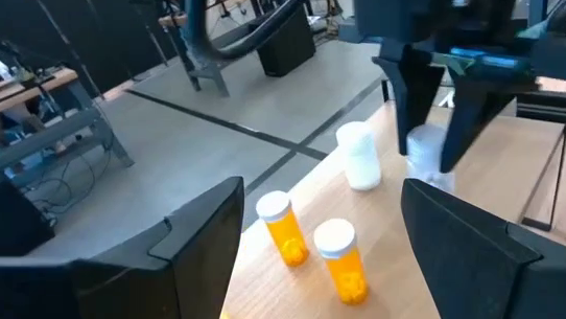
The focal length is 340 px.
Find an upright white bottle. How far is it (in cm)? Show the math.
Position in the image: (359, 155)
Edge pixels: (351, 121), (364, 190)
Size in the image = √((364 − 351)² + (190 − 121)²) = 70 px
Actual size ≈ 6.7 cm
Distance = focal length × actual size / size in the image = 340 × 6.7 / 70 = 32.5 cm
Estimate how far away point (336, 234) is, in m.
0.210
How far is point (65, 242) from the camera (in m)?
2.145
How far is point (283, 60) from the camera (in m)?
3.422
